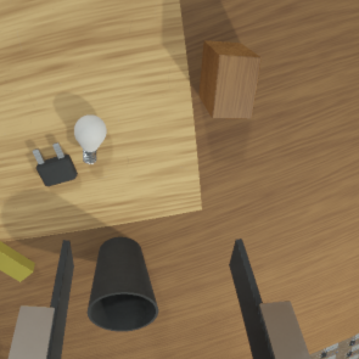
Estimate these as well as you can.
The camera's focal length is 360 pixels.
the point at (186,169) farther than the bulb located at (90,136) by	7.2 centimeters
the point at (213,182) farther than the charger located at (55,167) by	6.0 centimeters
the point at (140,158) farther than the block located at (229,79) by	8.8 centimeters
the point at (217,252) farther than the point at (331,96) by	10.4 centimeters
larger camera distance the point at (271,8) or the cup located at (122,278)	the cup located at (122,278)
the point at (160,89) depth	32.0 centimeters
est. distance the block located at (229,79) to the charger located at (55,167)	18.4 centimeters
